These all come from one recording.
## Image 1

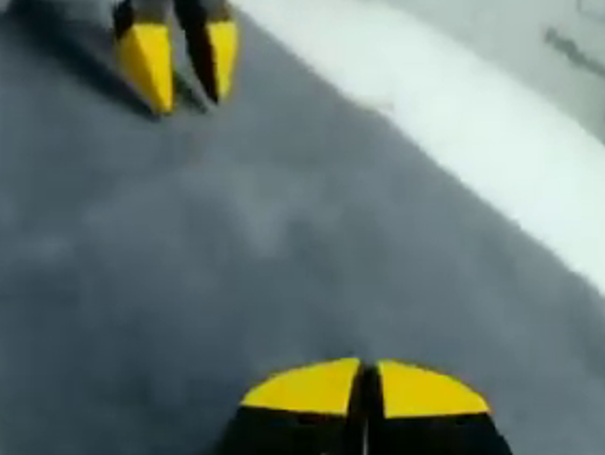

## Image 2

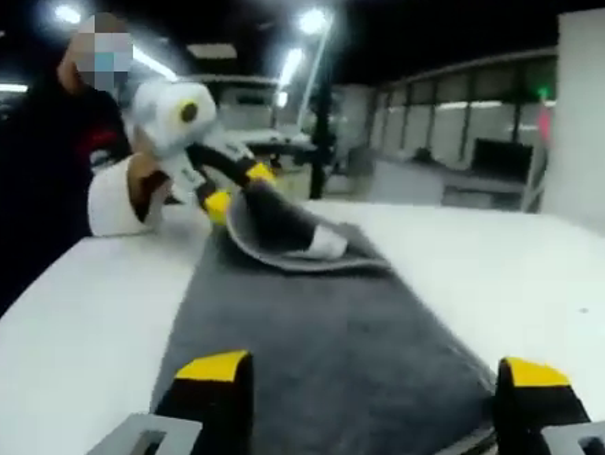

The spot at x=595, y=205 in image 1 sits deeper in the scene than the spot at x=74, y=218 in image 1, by 29.5 centimeters.
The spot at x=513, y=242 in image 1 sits 29.0 centimeters from the camera.
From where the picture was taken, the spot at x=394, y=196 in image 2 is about 239.8 centimeters away.
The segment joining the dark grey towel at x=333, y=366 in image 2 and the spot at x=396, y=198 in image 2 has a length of 239.7 centimeters.
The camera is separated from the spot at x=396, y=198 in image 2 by 238.4 centimeters.
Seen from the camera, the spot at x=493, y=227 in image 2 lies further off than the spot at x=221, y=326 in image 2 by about 35.8 centimeters.
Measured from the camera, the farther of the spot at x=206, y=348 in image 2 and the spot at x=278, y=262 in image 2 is the spot at x=278, y=262 in image 2.
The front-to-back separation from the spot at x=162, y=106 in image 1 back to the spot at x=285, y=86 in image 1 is 11.2 centimeters.
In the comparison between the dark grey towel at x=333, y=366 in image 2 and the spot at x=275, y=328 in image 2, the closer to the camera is the dark grey towel at x=333, y=366 in image 2.
